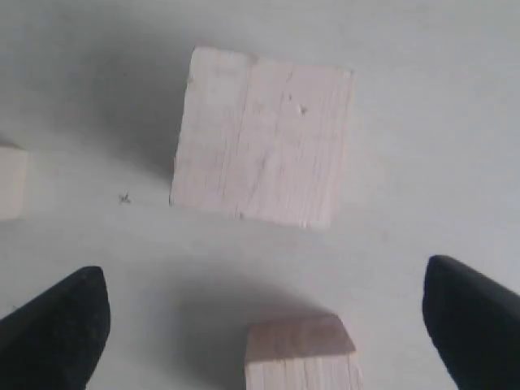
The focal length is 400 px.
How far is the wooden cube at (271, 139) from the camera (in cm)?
18.7
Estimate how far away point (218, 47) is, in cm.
26.6
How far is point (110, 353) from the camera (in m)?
0.271
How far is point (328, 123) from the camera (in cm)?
18.5
